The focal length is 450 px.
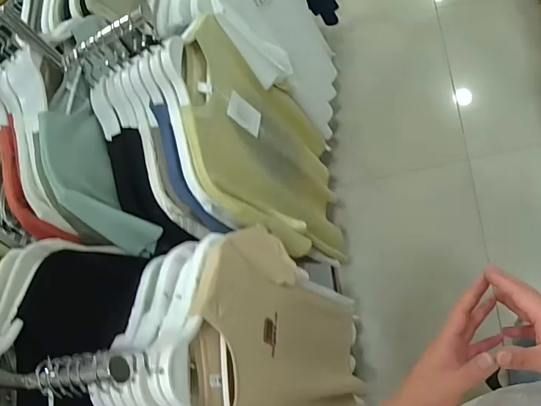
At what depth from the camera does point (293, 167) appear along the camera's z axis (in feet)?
3.60

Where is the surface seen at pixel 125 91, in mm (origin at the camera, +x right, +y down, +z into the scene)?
(-277, -191, 785)

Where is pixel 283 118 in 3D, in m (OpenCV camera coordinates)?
(0.028, -0.212, 1.138)

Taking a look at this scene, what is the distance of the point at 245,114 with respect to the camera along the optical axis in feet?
3.07

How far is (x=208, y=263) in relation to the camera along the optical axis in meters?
0.67

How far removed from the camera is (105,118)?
810 mm

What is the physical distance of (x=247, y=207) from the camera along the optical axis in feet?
2.66

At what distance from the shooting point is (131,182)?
80.7 cm

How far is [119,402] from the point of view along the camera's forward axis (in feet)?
1.87

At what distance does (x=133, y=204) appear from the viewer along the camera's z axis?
0.82 m

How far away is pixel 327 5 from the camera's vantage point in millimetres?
1567

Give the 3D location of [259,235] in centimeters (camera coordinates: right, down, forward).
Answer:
(-2.0, 5.6, 78.6)
